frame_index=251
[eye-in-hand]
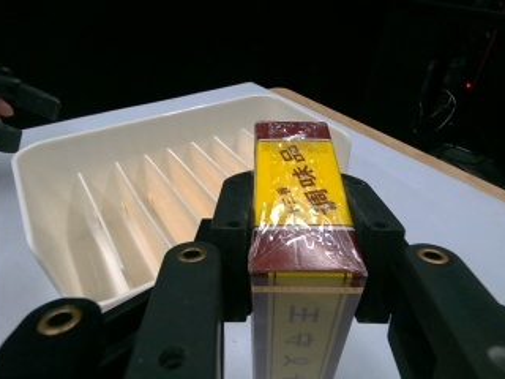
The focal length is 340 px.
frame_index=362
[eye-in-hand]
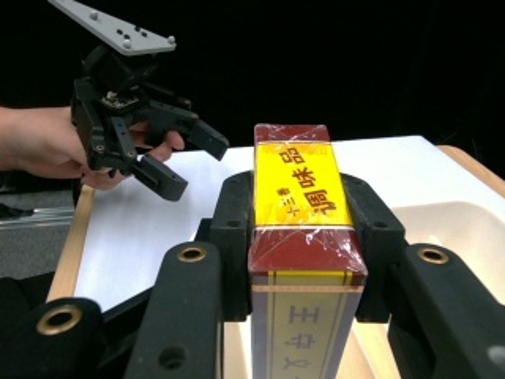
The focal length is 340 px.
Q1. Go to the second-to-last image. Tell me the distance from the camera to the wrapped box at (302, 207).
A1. 8.4 centimetres

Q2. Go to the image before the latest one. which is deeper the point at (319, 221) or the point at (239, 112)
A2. The point at (239, 112)

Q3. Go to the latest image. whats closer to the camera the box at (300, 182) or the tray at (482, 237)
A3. The box

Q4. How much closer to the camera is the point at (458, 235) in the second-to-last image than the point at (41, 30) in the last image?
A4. 56.4 centimetres

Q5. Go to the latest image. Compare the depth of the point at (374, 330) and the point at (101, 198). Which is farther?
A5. The point at (101, 198)

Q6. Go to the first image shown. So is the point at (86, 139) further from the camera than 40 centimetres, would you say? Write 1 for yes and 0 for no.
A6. 0

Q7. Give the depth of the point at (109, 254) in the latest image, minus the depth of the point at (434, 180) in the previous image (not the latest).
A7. -5.9 centimetres

